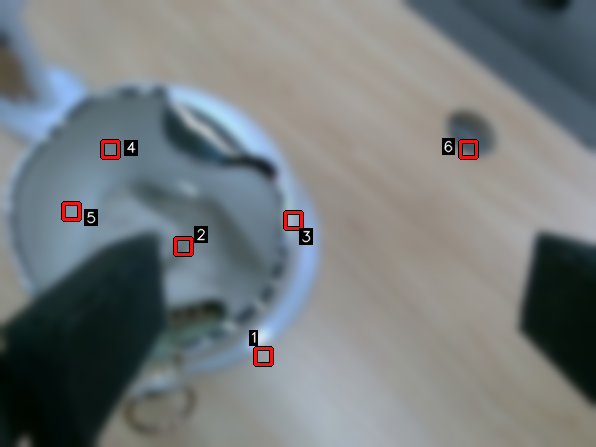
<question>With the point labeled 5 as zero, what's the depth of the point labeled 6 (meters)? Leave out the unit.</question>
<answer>0.138</answer>
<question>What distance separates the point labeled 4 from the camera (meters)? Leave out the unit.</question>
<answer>0.218</answer>
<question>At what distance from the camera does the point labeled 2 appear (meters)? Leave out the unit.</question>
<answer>0.193</answer>
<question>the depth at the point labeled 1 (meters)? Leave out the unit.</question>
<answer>0.253</answer>
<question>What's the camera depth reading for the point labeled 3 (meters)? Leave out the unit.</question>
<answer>0.180</answer>
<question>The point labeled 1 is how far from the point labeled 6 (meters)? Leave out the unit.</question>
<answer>0.250</answer>
